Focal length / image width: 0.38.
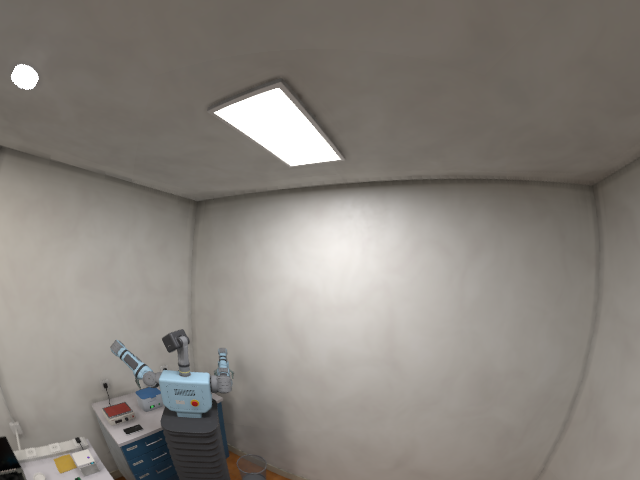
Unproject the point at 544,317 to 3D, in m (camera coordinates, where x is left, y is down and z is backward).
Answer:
(-1.356, 0.468, -0.970)

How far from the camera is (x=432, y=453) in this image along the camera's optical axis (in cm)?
110.0

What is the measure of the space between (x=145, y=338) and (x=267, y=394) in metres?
1.122

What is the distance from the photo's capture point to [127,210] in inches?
57.68

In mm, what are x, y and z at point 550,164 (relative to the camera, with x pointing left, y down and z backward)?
(-1217, -399, -828)

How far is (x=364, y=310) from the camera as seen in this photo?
4.709 feet

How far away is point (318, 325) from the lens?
1.541 metres

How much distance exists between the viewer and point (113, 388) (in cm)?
116.2

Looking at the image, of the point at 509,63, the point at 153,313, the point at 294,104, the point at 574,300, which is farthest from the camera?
the point at 153,313

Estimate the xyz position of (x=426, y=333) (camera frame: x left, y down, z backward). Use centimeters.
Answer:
(-62.9, 55.2, -127.0)

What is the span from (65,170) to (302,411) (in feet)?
7.990

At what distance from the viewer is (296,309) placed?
1616 mm

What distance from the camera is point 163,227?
179.9 cm

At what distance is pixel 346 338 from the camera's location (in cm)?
145.8

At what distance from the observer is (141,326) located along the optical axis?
1.535 meters

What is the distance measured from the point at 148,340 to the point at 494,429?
271.5 cm

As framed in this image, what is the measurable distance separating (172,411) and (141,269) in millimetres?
1150

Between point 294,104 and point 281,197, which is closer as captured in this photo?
point 294,104

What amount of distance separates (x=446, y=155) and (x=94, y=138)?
175.6 cm

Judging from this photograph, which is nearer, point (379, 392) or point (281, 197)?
point (379, 392)

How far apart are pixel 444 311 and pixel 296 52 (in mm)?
1409

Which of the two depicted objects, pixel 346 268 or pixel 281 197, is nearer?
pixel 346 268

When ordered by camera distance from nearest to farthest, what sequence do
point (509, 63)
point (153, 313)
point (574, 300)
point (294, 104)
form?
point (509, 63), point (294, 104), point (574, 300), point (153, 313)
